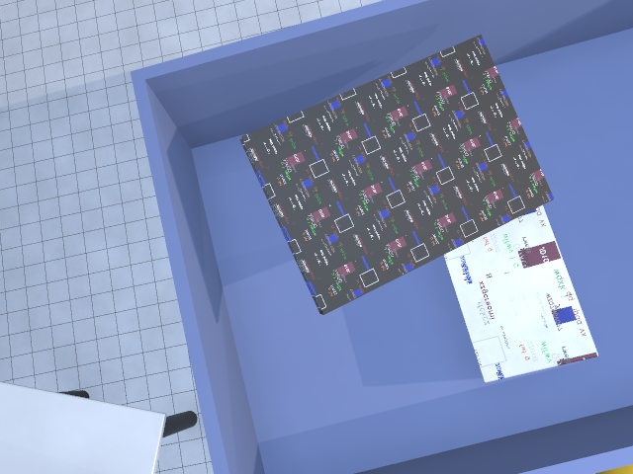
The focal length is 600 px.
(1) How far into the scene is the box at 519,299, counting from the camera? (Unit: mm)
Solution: 552
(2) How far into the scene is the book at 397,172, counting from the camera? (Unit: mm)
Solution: 515
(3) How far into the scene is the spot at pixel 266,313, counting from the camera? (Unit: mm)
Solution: 631
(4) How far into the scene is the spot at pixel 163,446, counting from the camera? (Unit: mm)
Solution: 608
